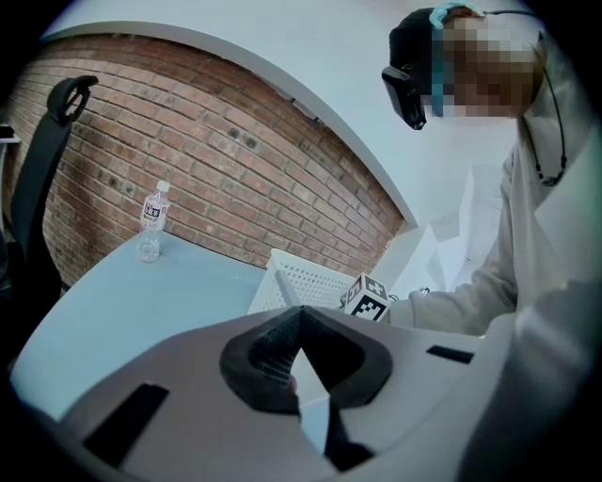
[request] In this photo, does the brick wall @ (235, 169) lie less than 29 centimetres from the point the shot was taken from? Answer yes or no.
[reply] no
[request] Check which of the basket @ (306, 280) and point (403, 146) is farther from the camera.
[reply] point (403, 146)
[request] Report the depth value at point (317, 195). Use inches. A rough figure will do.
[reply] 24 inches
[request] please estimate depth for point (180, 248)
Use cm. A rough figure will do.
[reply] 42 centimetres
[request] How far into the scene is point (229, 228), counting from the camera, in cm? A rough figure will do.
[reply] 52 centimetres
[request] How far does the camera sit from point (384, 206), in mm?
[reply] 802 millimetres
